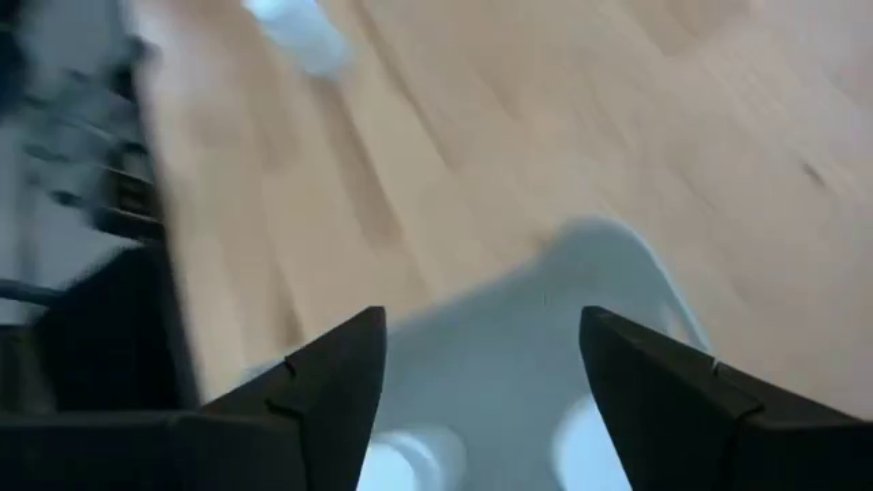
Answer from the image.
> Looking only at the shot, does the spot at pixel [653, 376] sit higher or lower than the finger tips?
Lower
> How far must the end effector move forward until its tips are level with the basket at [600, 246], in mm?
122 mm
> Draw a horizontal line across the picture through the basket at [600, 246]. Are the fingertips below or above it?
Below
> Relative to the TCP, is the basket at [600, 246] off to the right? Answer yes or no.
Yes
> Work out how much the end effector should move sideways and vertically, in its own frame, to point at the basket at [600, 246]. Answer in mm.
Right 75 mm and down 26 mm
